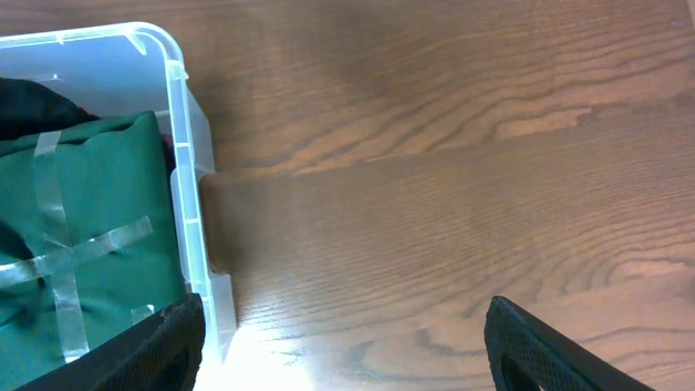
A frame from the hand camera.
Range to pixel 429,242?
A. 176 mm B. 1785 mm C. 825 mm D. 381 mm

D. 381 mm

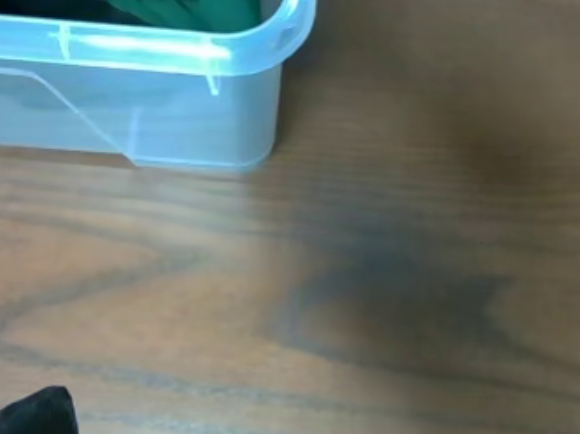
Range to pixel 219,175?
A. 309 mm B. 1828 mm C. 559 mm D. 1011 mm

A. 309 mm

